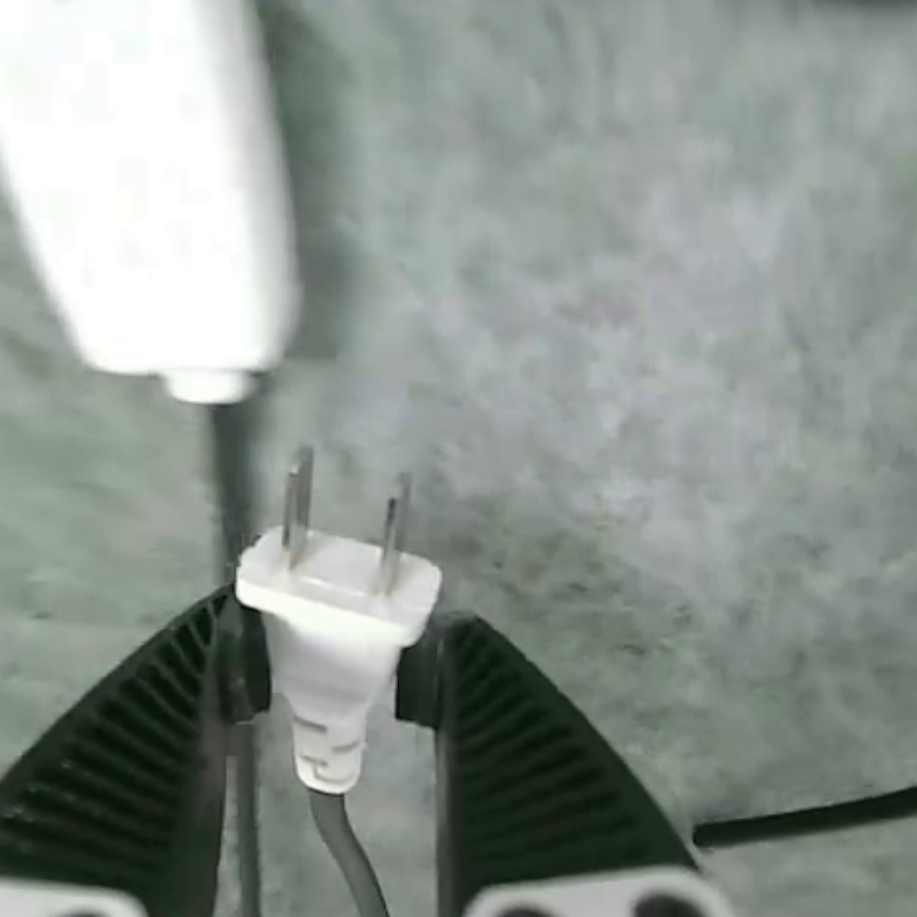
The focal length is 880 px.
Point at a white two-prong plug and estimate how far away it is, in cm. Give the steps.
Pixel: (349, 601)
Endpoints: (236, 578), (400, 651)
Apparent span = sqrt((400 - 236)^2 + (651 - 578)^2) = 180 px
Actual span ≈ 2.4 cm
Depth = focal length * actual span / apparent span = 880 * 2.4 / 180 = 11.7 cm
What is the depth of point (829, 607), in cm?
14.6
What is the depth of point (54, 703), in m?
0.182
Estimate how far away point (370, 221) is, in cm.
12.5
